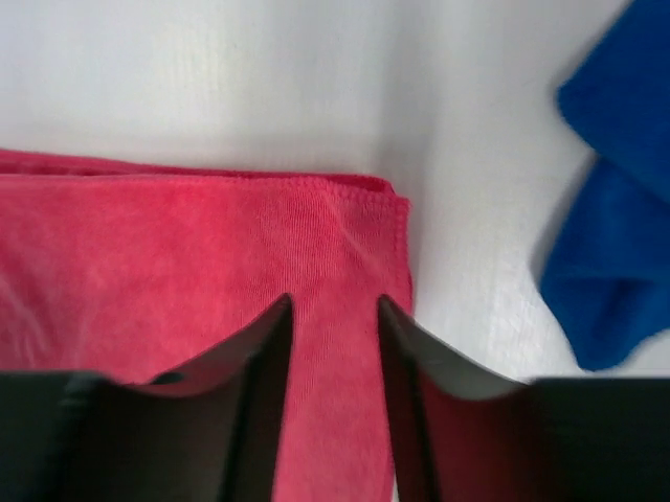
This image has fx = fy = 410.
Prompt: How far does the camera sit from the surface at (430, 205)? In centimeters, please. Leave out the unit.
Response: 19.3

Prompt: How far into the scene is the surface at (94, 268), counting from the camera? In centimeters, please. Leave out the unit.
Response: 24.9

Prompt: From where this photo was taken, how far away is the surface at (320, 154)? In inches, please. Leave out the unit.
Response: 8.0

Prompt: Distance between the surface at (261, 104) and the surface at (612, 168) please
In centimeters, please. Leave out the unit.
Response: 16.4

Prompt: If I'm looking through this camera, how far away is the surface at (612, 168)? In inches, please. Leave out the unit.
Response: 6.4

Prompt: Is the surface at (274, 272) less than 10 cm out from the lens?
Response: no

